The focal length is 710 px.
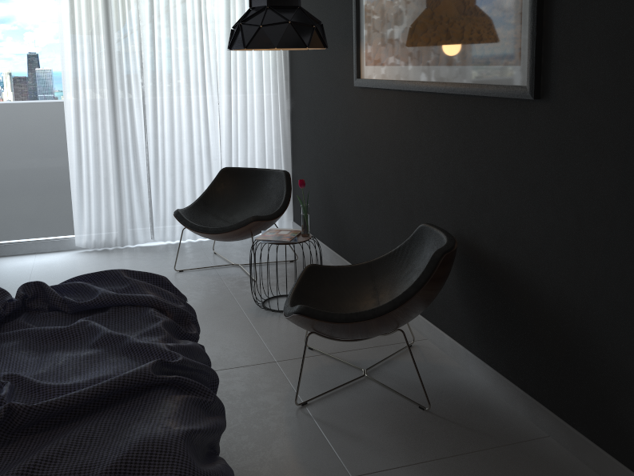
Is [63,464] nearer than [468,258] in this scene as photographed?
Yes

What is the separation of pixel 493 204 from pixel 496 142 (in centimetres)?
28

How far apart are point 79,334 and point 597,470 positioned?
193 centimetres

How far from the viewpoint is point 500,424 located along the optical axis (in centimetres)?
299

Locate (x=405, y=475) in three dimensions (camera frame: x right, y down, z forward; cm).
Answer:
(32, 87, 264)

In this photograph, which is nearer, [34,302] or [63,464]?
[63,464]

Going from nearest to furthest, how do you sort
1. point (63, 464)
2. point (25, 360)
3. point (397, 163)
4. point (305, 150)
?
point (63, 464)
point (25, 360)
point (397, 163)
point (305, 150)

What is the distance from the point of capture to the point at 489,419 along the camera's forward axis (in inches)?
119

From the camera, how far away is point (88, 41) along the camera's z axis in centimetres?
544

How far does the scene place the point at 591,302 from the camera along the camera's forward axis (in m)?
2.57

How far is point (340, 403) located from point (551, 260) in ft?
3.67

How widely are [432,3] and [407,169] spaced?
925mm

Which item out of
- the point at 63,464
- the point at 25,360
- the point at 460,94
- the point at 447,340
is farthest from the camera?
the point at 447,340

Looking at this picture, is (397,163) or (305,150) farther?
(305,150)

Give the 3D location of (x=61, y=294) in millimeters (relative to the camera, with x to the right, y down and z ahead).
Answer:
(-1039, 226, 2901)

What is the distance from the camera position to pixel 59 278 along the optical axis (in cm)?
510

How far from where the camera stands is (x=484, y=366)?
10.9 feet

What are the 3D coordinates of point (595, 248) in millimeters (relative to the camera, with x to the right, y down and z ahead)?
(989, 36, 2515)

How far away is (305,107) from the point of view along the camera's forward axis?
18.6 feet

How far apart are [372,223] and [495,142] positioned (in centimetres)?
156

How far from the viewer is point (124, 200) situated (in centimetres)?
584

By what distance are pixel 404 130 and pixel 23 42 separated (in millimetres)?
3279

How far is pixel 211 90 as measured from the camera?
229 inches
